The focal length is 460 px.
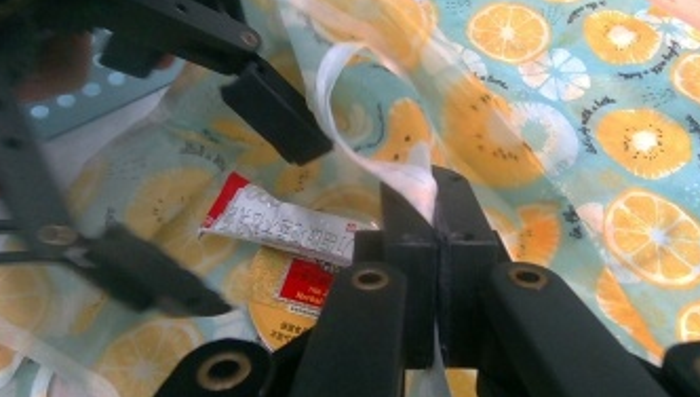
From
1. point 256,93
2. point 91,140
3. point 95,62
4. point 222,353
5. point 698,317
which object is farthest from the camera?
point 91,140

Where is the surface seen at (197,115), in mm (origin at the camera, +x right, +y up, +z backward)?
(-72, 40, -220)

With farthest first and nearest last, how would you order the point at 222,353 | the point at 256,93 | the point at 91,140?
the point at 91,140, the point at 256,93, the point at 222,353

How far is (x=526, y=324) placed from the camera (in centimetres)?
6.4

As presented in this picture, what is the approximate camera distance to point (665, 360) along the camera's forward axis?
60 mm

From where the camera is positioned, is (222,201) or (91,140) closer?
(222,201)

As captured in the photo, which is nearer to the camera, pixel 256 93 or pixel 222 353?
pixel 222 353

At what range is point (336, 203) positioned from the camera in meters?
0.195

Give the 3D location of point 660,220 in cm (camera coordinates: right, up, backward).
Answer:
(15.1, -1.1, -21.3)

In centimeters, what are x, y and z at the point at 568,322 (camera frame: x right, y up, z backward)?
(3.1, -1.8, -6.4)

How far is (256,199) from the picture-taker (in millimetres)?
202

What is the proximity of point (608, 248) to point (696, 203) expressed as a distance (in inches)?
2.08

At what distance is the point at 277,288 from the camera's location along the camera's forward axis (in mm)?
198

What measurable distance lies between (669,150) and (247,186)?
21.6 centimetres

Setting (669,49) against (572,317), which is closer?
(572,317)

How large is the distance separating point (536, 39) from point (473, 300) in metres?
0.249

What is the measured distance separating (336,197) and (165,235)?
0.281 feet

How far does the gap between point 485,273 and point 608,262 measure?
0.525ft

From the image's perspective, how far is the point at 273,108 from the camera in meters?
0.162

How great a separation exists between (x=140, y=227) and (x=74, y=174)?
8.4 centimetres

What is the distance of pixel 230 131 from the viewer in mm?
220

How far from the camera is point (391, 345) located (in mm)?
61

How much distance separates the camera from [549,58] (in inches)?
10.65
